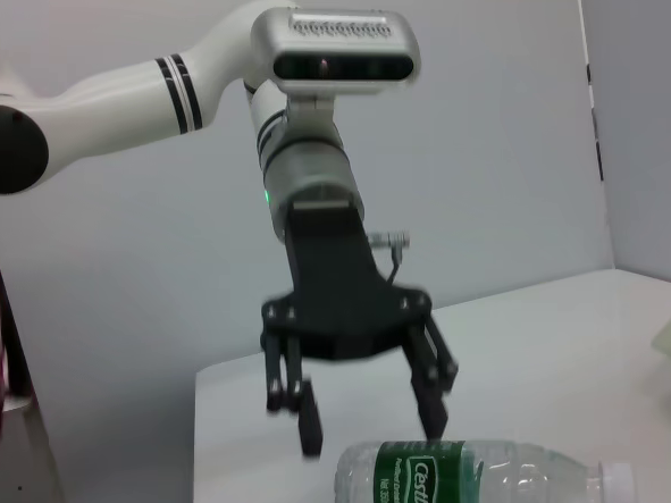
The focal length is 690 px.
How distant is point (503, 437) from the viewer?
54.8 centimetres

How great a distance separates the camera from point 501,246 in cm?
96.2

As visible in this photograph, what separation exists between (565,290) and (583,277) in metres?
0.06

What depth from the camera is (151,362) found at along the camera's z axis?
90.6 centimetres

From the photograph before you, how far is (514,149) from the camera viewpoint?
3.093ft

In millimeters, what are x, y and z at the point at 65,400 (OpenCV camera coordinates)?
(-347, 191, 899)

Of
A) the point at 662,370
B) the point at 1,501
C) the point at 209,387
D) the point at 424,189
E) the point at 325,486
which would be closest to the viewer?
the point at 325,486

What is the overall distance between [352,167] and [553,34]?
324 mm

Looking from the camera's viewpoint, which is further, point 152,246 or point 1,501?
point 1,501

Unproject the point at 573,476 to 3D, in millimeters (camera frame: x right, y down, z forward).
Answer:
(139, 131, 404)

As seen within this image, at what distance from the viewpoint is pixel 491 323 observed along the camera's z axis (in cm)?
84.0

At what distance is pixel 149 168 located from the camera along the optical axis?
0.87m

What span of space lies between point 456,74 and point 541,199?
21.0 centimetres

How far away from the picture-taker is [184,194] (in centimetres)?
87.9

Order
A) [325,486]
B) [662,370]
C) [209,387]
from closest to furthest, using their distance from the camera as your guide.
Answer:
1. [325,486]
2. [662,370]
3. [209,387]

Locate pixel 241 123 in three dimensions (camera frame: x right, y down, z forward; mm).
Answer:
(-120, -163, 876)

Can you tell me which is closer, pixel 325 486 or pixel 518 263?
pixel 325 486

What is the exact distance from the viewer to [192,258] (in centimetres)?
89.3

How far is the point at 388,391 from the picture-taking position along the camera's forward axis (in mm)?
690

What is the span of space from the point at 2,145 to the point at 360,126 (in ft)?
1.69

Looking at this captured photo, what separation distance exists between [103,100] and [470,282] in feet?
1.97

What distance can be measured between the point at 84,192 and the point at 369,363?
411mm
